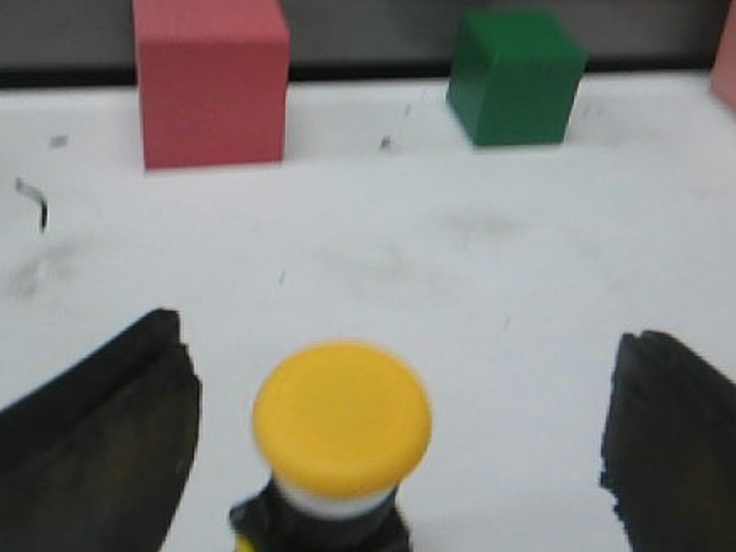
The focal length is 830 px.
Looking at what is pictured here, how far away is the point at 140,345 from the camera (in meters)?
0.101

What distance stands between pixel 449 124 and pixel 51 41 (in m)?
0.194

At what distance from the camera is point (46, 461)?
0.260 feet

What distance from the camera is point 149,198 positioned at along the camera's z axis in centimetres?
34.5

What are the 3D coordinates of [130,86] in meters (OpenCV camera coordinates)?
(-0.119, -0.095, 0.417)

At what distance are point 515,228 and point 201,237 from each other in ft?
0.433

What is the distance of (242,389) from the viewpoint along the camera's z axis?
10.87 inches

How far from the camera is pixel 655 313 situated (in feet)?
1.065

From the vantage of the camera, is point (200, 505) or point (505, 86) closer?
point (200, 505)

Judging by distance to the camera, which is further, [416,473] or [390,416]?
[416,473]

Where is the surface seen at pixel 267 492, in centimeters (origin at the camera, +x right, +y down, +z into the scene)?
(-2.2, 4.7, 18.9)

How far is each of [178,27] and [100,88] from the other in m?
0.103

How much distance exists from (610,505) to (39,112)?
294 mm

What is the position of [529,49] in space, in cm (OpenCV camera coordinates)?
(7.5, -10.6, 37.6)

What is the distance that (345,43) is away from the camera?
427mm

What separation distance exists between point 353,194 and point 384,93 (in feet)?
0.306

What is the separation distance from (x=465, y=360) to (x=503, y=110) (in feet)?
0.478

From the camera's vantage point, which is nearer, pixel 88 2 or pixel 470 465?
pixel 470 465

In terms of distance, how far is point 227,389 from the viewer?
0.275 metres

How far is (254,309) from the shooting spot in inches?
11.93

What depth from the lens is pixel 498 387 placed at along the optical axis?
0.287 metres

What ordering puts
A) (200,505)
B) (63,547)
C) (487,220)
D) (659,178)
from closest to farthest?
1. (63,547)
2. (200,505)
3. (487,220)
4. (659,178)

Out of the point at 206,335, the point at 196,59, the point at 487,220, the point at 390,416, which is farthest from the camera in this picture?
the point at 487,220
